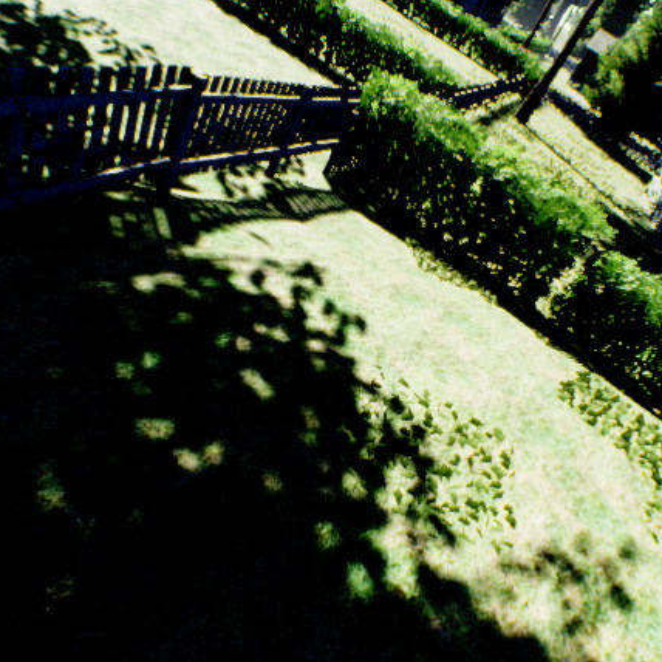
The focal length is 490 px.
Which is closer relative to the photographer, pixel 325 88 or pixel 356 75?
pixel 325 88

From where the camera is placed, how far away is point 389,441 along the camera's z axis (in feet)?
12.5

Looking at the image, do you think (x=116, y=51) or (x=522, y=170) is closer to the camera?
(x=522, y=170)

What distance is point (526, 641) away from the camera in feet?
9.30

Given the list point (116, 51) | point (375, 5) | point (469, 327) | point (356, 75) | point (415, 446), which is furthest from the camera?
point (375, 5)

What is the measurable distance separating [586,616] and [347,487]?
175cm

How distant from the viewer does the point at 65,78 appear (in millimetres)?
3861

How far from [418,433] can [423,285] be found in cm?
331

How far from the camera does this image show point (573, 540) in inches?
146

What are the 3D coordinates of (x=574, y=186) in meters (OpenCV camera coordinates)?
(10.25, -6.08, 20.29)

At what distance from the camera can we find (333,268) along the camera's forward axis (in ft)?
19.4

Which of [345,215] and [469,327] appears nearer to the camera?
[469,327]

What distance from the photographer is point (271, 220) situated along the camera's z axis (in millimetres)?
6505

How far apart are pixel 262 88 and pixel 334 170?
4.14 meters

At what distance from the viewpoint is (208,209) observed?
5.90 meters

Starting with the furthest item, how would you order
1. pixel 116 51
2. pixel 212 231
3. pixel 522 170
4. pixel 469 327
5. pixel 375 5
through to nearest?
pixel 375 5
pixel 116 51
pixel 522 170
pixel 469 327
pixel 212 231

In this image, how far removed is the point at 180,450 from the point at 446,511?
1.82m

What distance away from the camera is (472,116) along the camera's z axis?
2088 cm

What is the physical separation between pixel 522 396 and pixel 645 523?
1.56 metres

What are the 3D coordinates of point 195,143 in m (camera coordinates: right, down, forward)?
(-1.55, -2.17, 5.78)

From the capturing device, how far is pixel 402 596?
277cm

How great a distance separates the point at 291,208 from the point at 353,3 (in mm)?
27834

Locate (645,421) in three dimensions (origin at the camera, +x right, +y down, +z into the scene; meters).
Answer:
(4.09, 1.17, 6.23)
